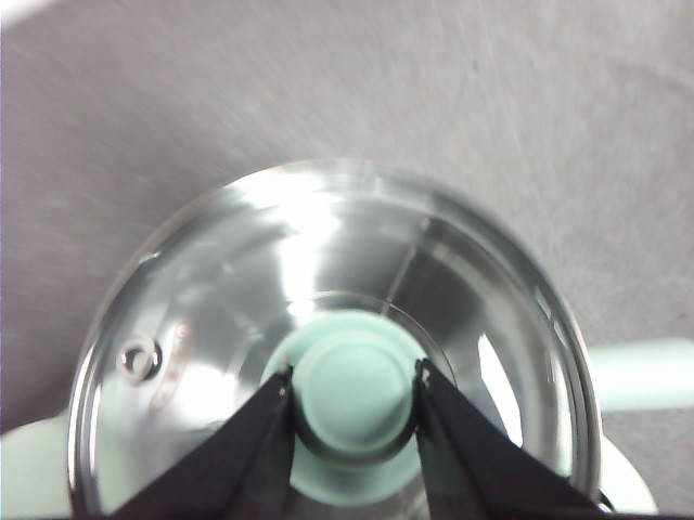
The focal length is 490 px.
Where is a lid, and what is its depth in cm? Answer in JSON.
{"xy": [301, 248], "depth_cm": 17.9}
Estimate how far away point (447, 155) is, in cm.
39.0
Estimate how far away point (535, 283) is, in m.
0.171
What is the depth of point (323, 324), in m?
0.125
